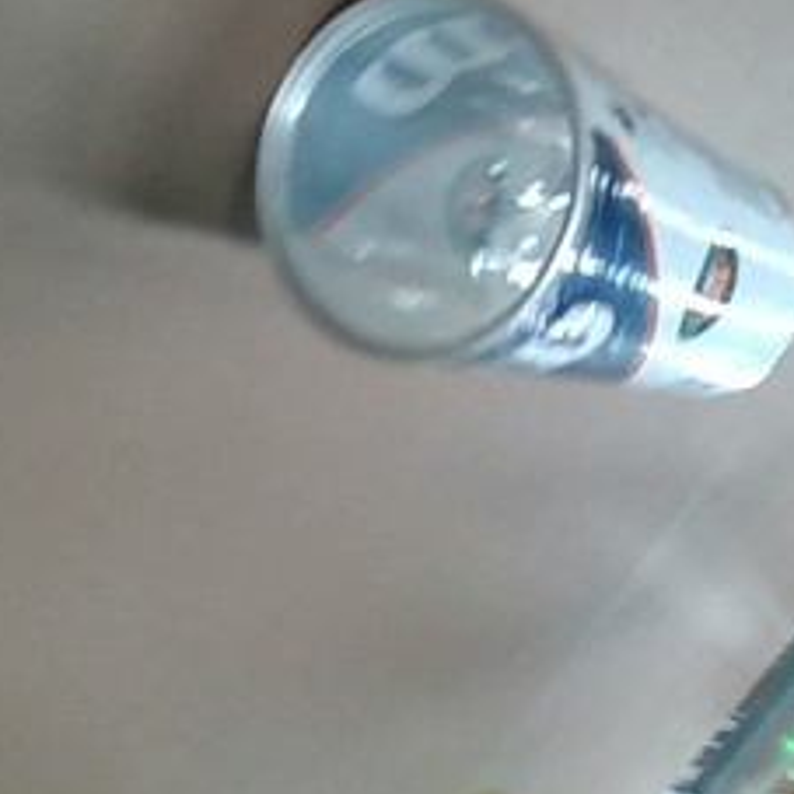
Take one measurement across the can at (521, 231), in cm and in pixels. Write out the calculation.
True span ~ 7.3 cm
Edge pixels: (434, 358), (617, 93)
Span in pixels = sqrt((617 - 434)**2 + (358 - 93)**2) = 322 px
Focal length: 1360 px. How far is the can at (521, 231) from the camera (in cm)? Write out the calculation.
Depth = focal length * true span / span in pixels = 1360 * 7.3 / 322 = 30.8 cm
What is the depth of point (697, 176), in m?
0.347
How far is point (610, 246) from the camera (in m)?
0.305
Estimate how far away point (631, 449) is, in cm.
63.6
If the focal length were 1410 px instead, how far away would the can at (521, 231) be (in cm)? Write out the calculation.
Depth = focal length * true span / span in pixels = 1410 * 7.3 / 322 = 32.0 cm
